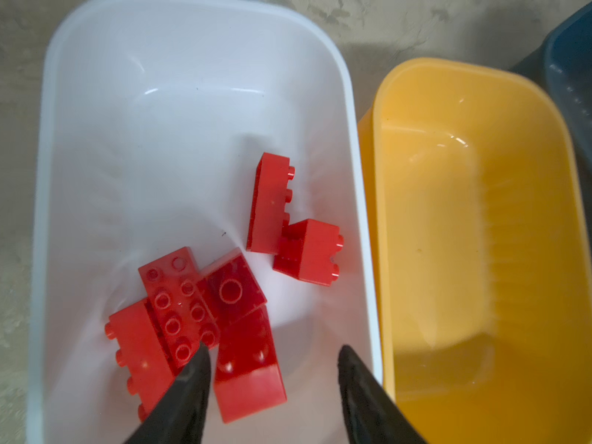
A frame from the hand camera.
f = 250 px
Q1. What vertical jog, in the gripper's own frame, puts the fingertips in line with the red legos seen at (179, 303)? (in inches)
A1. down 1.2in

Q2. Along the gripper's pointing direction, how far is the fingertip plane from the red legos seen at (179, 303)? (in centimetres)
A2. 5.5cm

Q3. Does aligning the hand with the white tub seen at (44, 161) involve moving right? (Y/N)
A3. N

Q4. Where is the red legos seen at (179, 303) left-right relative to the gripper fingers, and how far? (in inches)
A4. left 2.3in

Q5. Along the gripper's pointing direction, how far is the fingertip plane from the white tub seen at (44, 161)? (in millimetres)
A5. 53mm

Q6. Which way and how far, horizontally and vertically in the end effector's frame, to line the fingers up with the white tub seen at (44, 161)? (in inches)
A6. left 4.1in, then up 2.2in

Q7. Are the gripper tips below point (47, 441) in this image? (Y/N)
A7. N

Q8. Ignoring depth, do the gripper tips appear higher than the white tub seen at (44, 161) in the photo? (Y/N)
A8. N

